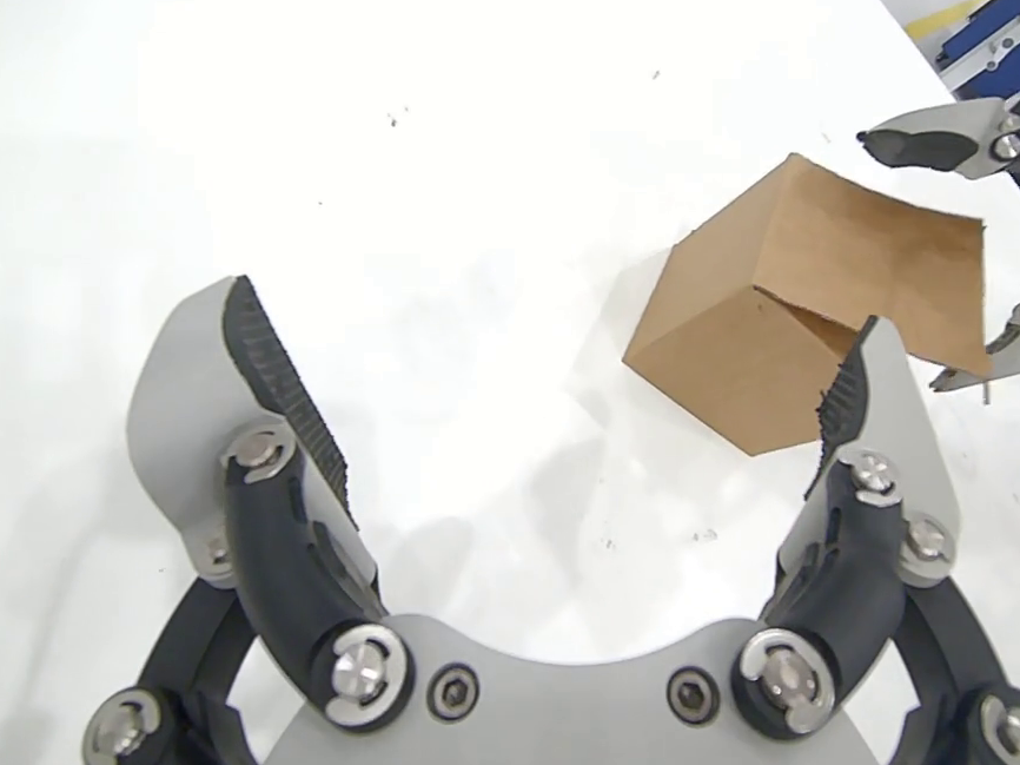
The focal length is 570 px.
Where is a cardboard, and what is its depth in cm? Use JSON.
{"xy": [749, 323], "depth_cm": 20.1}
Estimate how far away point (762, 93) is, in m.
0.399
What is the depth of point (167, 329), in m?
0.086
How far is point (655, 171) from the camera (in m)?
0.308
